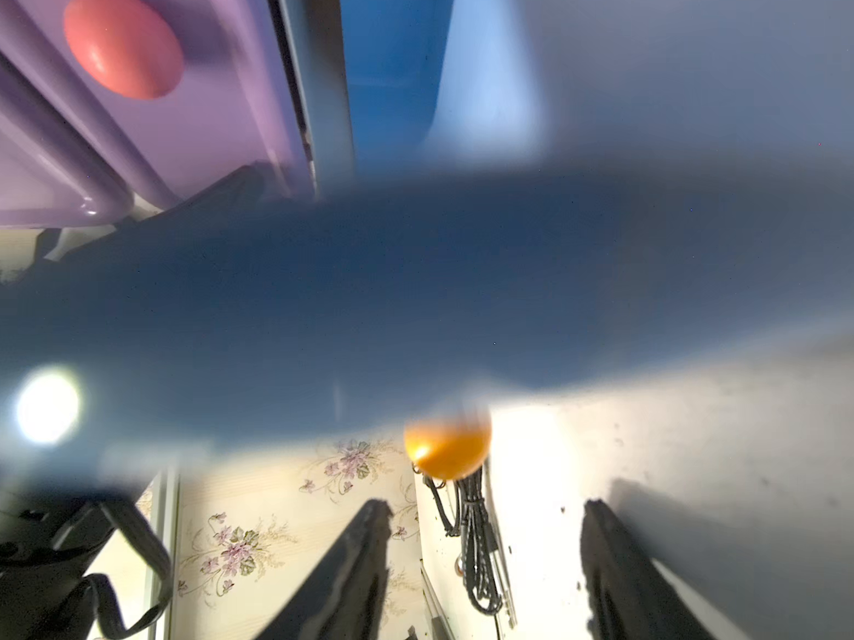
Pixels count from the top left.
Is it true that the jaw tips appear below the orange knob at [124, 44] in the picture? Yes
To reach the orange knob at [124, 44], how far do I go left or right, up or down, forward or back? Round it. Left by 9 centimetres; up by 10 centimetres; forward by 5 centimetres
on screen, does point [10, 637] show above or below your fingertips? Below
